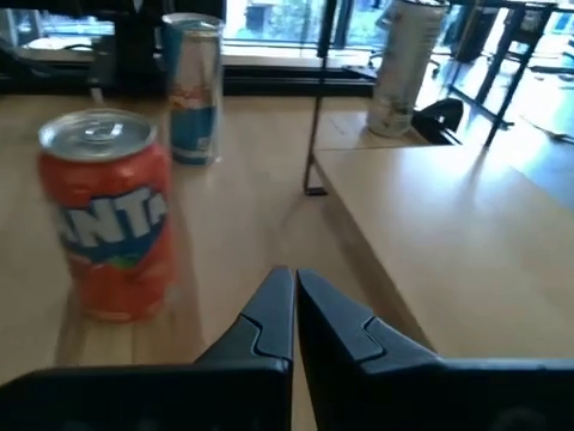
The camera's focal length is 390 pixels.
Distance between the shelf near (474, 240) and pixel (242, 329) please 10.6 inches.
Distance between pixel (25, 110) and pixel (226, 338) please 19.9 inches.
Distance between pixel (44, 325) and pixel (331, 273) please 8.0 inches.
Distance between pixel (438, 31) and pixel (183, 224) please 13.9 inches.
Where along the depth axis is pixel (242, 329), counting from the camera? 2.7 inches.
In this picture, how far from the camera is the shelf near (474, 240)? 11.6 inches.
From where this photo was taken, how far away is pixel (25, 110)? 17.4 inches.
